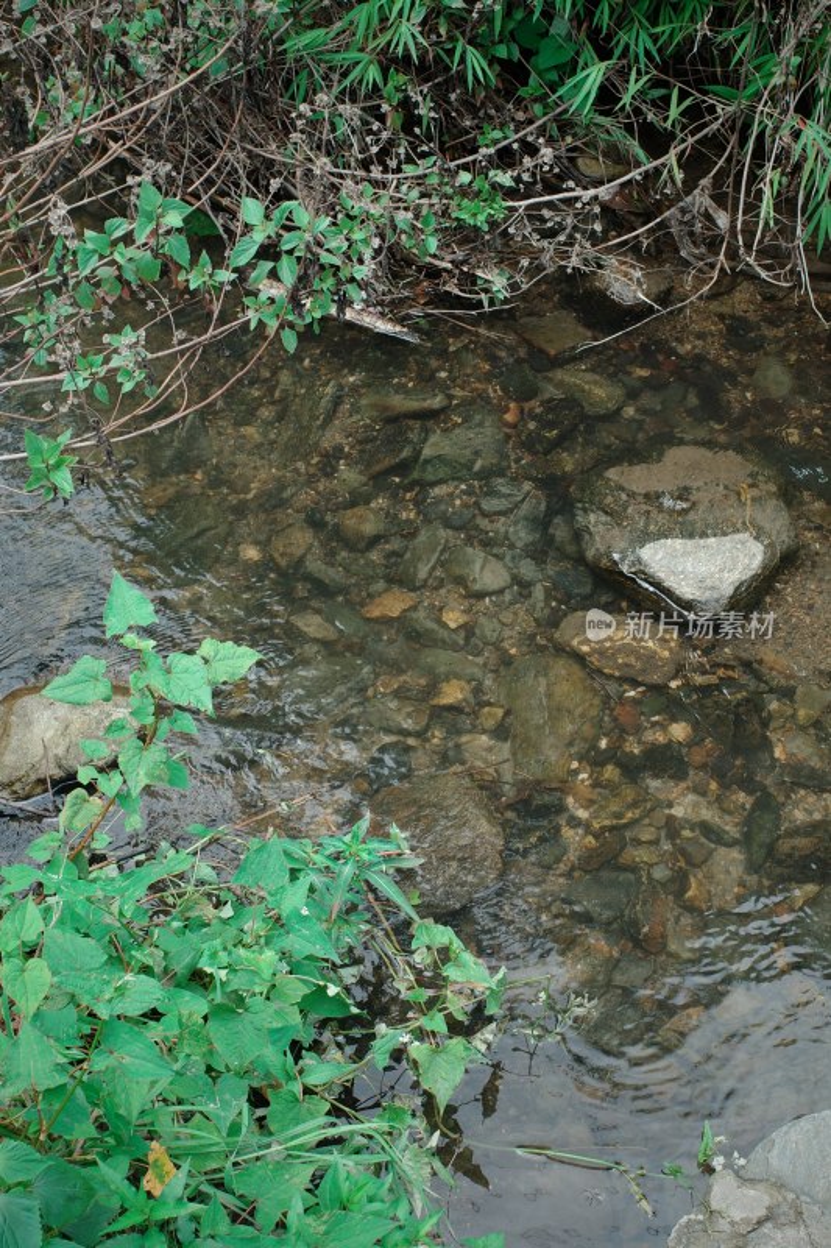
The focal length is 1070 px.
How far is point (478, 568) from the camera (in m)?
3.584
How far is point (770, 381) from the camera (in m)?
3.988
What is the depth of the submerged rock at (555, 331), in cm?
420.3
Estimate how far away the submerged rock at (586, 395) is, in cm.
400.4
